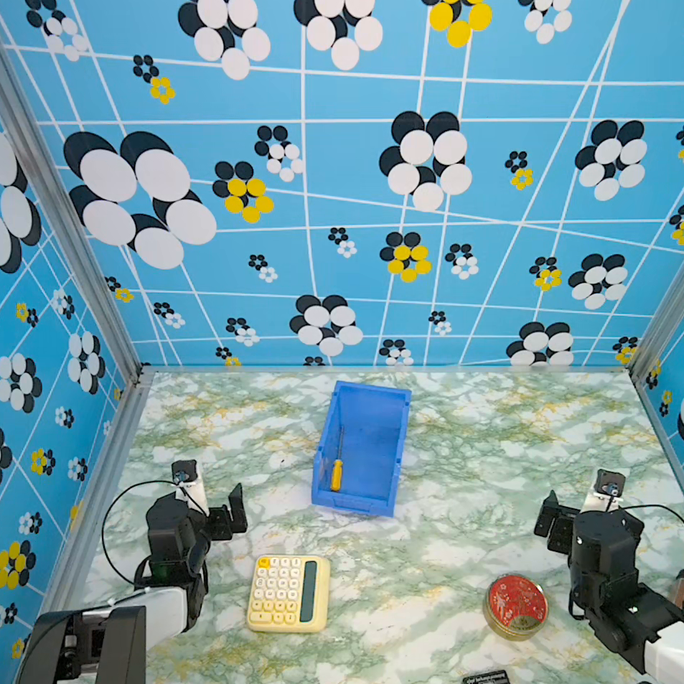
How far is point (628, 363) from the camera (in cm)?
124.5
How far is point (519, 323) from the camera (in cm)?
118.7
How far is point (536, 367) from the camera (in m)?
1.260
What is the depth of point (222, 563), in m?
0.932
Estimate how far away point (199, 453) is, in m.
1.088
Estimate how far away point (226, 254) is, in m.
1.047
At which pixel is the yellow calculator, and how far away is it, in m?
(292, 593), 0.873 m
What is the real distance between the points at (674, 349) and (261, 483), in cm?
92.1
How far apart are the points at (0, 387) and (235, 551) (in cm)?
45.8
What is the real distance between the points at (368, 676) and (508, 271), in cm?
79.9
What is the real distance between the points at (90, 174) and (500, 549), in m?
0.974
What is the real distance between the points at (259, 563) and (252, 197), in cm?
65.3
